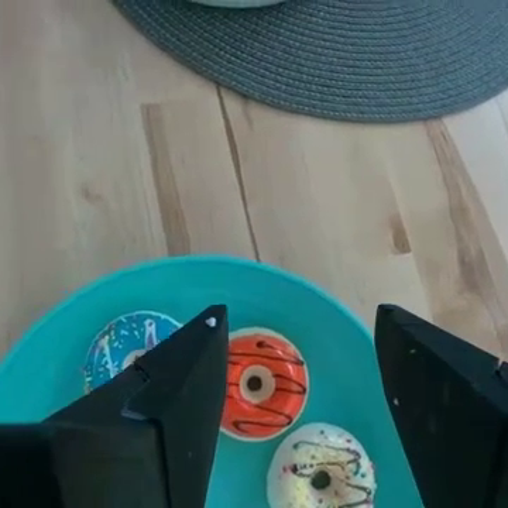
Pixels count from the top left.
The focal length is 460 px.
Query: How far left/right, up/down and in/out from the fingertips is the whitish sprinkled donut @ column 322, row 470?
Result: 13 millimetres to the right, 104 millimetres down and 58 millimetres forward
Query: Advance the TCP 50 millimetres along its approach direction: would it remain short of the orange donut @ column 265, row 364?
Result: Yes
Query: Need the left-right offset of the orange donut @ column 265, row 364 wrt the fingertips.
Result: 12 millimetres to the left
